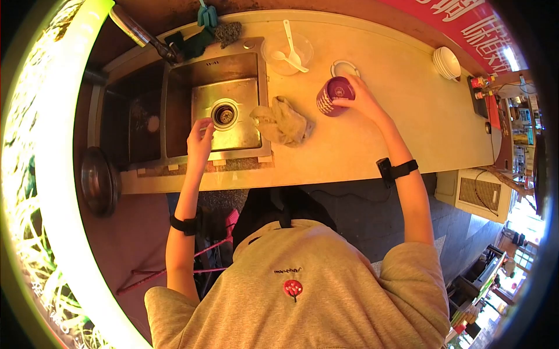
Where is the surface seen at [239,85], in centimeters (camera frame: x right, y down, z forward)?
(-14.7, -37.1, 66.7)

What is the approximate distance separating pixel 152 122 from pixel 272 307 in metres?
0.86

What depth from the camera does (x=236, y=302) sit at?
17.4 cm

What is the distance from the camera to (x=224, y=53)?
467 mm

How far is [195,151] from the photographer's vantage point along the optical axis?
0.33m

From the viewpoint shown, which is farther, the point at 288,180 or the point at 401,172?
the point at 288,180

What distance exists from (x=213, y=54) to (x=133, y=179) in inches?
20.58

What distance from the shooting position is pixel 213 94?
669 mm

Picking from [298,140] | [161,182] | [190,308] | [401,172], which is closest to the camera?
[190,308]

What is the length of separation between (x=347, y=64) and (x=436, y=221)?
248.2 cm

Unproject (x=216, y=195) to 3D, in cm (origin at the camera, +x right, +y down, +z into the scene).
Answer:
(-47.2, 15.9, 138.9)

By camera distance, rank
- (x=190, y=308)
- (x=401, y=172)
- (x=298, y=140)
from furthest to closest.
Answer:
(x=298, y=140)
(x=401, y=172)
(x=190, y=308)

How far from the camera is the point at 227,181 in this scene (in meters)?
0.51

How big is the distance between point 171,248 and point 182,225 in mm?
58

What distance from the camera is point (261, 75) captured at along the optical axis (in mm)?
478

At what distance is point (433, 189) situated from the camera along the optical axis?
139.3 cm

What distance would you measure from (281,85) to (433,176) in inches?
74.98

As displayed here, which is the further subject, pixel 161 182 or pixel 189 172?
pixel 161 182

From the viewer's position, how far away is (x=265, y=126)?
47.6cm

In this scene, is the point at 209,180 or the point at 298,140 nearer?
the point at 298,140

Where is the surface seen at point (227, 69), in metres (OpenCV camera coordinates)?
(-0.178, -0.397, 0.567)

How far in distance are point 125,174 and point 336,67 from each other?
82.6 centimetres

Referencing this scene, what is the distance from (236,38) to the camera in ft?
1.44
